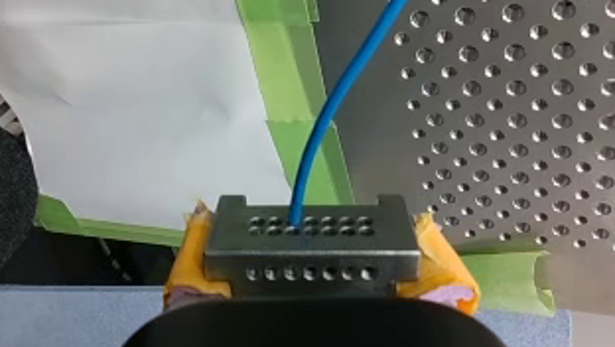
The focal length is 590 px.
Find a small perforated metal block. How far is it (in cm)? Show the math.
Position in the image: (340, 257)
Endpoints: (207, 246), (416, 246)
Span in the image = 416 - 207 = 209 px
Actual span ≈ 4.1 cm
Distance from the camera = focal length × actual span / span in the image = 590 × 4.1 / 209 = 11.6 cm
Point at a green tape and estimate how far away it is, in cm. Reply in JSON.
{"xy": [501, 271], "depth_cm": 36.4}
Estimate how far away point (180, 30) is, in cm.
33.4
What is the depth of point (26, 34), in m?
0.406
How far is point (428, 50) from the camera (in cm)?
28.7
